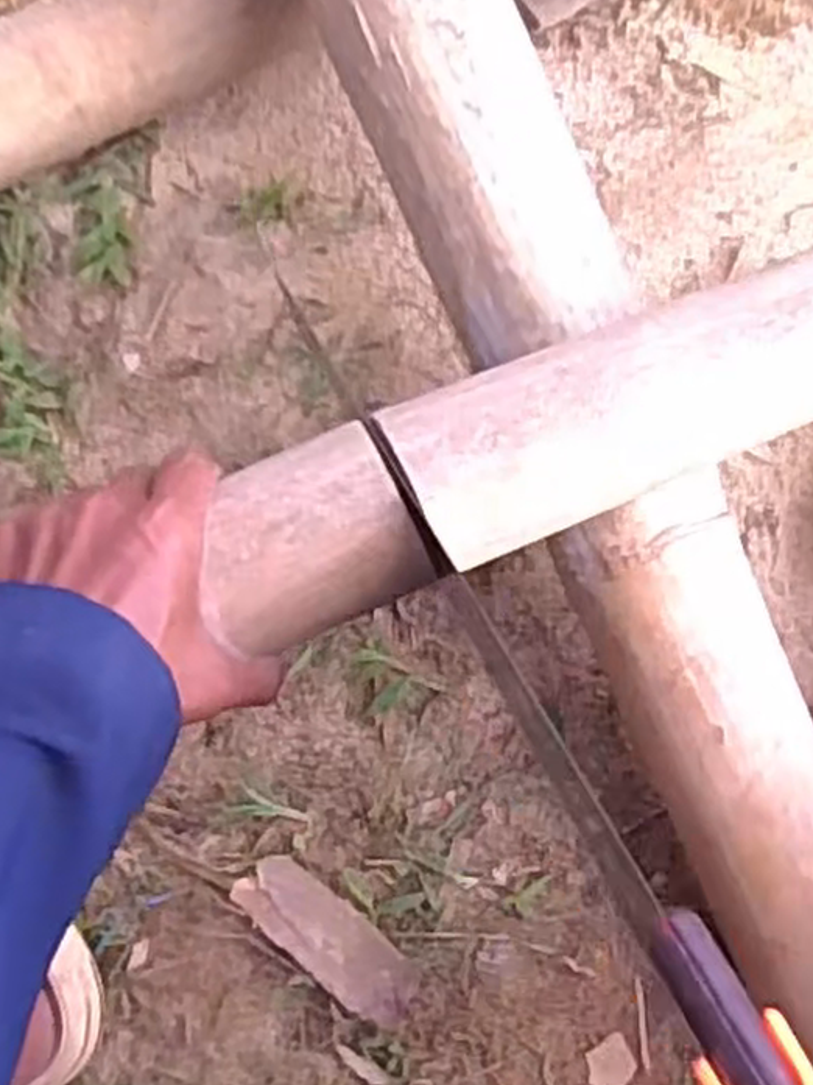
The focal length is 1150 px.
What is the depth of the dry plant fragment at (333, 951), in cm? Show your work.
Opposite edges: (253, 869), (407, 1008)
Physical span ≈ 11.7 cm
Apparent span = √((407 - 253)² + (1008 - 869)²) = 207 px
Depth = focal length · physical span / apparent span = 1150 · 11.7 / 207 = 65.0 cm
